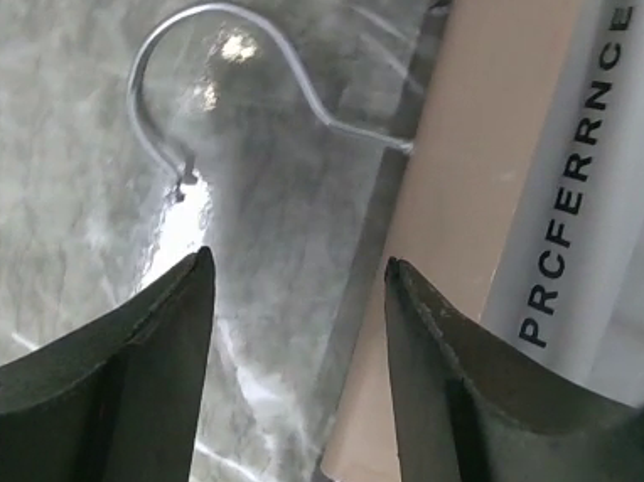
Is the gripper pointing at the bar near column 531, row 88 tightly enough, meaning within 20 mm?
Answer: Nope
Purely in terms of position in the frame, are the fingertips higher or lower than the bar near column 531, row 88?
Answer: Lower
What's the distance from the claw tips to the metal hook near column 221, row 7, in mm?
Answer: 72
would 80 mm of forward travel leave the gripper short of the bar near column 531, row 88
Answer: Nope
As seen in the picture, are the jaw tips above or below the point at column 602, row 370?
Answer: Above
